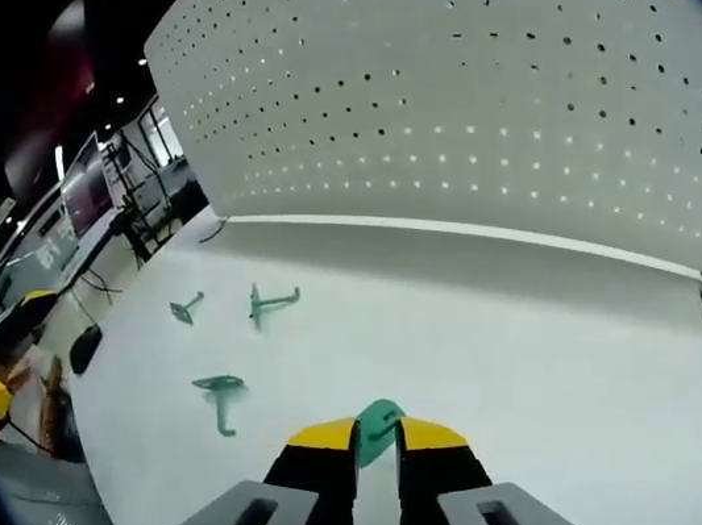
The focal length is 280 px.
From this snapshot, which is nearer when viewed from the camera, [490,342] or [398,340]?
[490,342]

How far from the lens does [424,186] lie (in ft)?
0.780

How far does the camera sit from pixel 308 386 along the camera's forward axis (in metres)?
0.172

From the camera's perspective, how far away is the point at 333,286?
242 mm

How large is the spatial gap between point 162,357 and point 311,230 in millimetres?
226

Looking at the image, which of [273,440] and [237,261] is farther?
[237,261]

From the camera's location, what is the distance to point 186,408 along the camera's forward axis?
0.181 m

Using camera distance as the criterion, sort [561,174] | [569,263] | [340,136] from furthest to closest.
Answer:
[340,136], [569,263], [561,174]

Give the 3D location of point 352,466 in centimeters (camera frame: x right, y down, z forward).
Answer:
(-0.1, 5.9, 6.5)

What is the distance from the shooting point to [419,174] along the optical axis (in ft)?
0.760

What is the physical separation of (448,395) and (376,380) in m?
0.046

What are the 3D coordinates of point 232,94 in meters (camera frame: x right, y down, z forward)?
(-0.139, -0.196, 0.257)

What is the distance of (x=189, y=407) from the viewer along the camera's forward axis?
18.1 centimetres

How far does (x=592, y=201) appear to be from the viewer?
157mm

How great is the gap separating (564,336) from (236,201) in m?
0.431

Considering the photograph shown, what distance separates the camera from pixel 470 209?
230 mm

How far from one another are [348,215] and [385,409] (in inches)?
8.53

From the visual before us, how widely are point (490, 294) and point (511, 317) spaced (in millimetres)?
26

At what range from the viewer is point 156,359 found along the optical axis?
0.239 meters

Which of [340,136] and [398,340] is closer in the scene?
[398,340]

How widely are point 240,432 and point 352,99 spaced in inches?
10.73

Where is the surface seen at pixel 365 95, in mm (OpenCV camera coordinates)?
(9, -140, 202)

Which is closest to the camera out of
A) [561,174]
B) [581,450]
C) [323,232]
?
[581,450]
